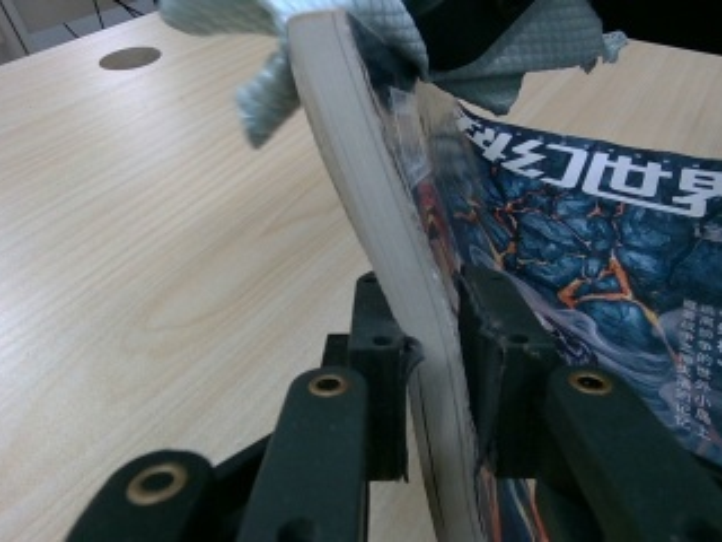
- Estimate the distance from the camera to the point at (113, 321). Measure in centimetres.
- 21.2 cm
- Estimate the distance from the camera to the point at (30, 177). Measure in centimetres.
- 29.7 cm
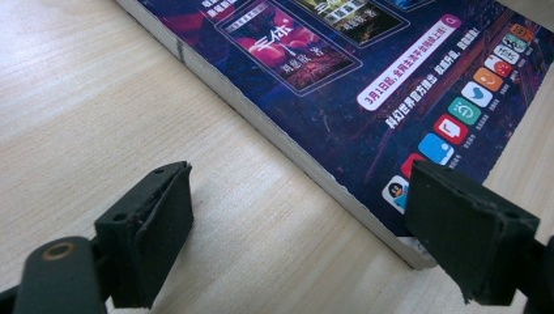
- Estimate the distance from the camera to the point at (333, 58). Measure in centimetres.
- 13.6 cm
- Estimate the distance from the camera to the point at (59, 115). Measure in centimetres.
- 11.5 cm
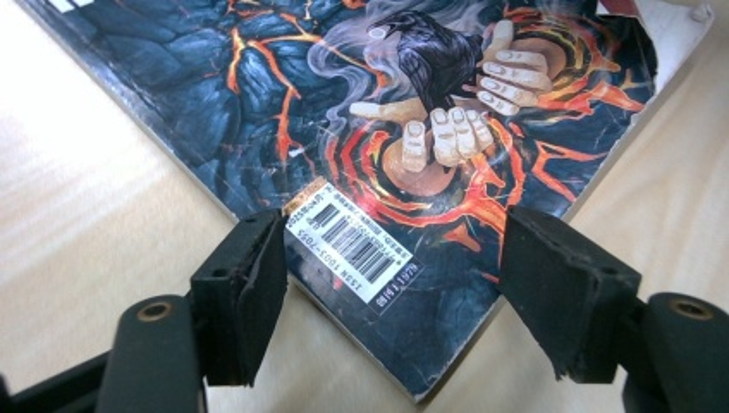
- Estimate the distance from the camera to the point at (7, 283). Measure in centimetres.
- 11.1 cm
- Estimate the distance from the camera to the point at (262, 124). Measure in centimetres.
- 13.1 cm
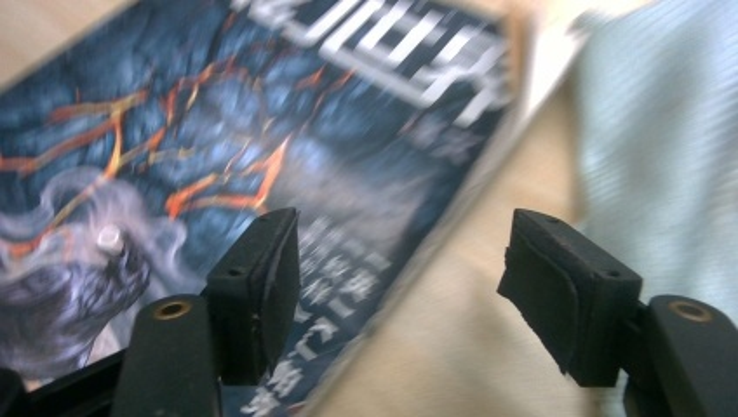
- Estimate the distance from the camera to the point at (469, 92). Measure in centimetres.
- 14.2 cm
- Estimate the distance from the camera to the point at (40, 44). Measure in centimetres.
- 17.8 cm
